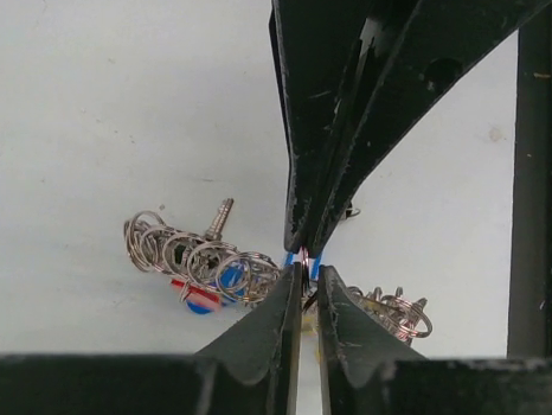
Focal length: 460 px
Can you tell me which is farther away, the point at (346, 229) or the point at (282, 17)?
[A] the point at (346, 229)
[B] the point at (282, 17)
[A]
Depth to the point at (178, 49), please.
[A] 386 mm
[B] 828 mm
[A]
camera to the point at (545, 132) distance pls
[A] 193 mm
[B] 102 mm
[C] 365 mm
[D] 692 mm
[C]
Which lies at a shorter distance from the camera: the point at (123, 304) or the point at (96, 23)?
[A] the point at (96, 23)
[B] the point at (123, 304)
[B]
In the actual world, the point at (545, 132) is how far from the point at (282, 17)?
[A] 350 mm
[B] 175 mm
[A]
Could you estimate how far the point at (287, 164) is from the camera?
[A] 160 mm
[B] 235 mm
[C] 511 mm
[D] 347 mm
[D]
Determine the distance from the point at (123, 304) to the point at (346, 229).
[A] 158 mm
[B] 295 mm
[A]
